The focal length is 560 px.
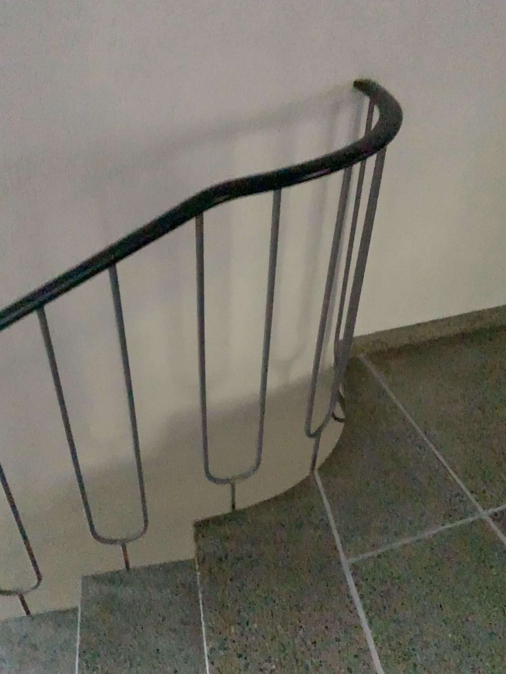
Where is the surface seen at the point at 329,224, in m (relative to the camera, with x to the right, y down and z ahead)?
(0.23, -0.31, 1.64)

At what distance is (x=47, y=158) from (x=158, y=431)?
998mm

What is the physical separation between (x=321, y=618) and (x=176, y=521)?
108cm

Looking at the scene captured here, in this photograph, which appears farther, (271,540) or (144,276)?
(144,276)

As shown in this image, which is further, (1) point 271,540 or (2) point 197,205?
(1) point 271,540

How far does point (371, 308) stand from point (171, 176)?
33.6 inches

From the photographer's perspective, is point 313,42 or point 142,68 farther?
point 313,42

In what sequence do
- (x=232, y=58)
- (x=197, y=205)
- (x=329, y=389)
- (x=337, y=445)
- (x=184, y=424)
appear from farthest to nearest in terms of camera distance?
(x=184, y=424) > (x=329, y=389) > (x=337, y=445) > (x=232, y=58) > (x=197, y=205)

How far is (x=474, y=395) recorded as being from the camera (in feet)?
6.06

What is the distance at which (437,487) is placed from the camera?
156cm

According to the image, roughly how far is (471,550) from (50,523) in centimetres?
143

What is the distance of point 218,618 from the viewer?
1271mm

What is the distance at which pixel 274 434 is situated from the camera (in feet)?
7.09

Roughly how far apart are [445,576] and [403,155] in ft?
3.68

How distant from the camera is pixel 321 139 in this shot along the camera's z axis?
146 cm

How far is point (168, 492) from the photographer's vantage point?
84.1 inches

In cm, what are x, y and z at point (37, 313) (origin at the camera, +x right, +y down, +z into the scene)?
(-44, -3, 115)

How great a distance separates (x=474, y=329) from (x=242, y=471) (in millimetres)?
1014

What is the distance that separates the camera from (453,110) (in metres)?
1.56

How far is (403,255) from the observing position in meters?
1.82

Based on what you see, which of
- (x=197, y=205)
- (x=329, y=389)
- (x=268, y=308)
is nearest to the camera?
(x=197, y=205)

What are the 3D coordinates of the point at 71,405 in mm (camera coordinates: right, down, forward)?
(-551, 231, 1715)

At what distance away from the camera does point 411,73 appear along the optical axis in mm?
1457
